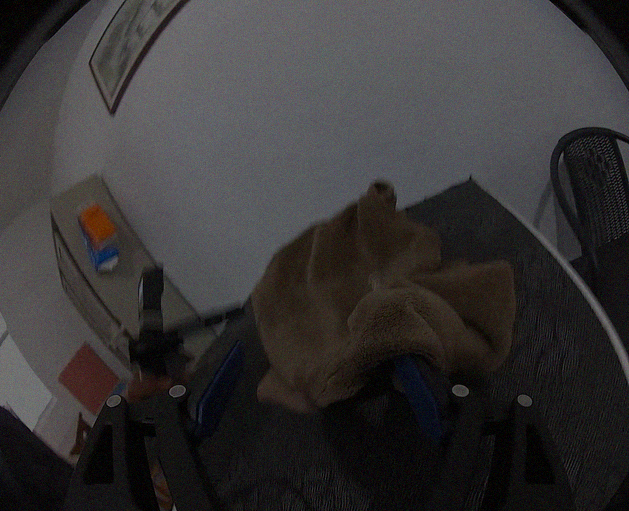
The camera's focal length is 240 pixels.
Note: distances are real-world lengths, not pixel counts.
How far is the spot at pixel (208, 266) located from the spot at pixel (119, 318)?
The real-world distance between the spot at pixel (208, 266) and the spot at pixel (119, 318) is approximately 627 mm.
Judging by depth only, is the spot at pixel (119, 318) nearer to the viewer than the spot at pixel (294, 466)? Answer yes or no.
No
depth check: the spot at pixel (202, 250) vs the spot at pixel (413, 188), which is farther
Of the pair the spot at pixel (202, 250) and the spot at pixel (413, 188), the one farther out is the spot at pixel (202, 250).
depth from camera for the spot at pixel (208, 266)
The scene depth at the spot at pixel (208, 266) is 1071 mm.
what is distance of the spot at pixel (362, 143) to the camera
From the viewpoint of this photo, the spot at pixel (362, 143) is 619 mm away.
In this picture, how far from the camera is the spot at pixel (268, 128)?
The range from the camera to the spot at pixel (268, 128) is 649 mm.
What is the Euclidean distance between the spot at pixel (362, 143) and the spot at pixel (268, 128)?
From the spot at pixel (362, 143) to the spot at pixel (268, 128) it is 294 mm.
